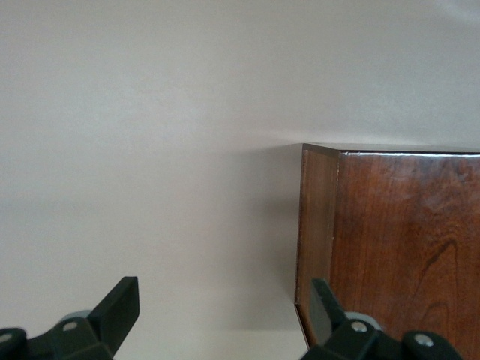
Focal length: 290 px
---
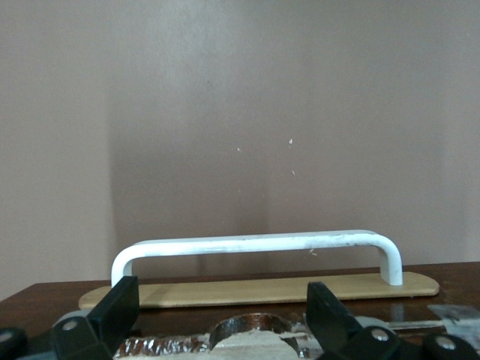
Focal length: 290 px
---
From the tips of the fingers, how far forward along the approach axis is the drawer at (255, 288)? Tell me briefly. Still 17 mm.
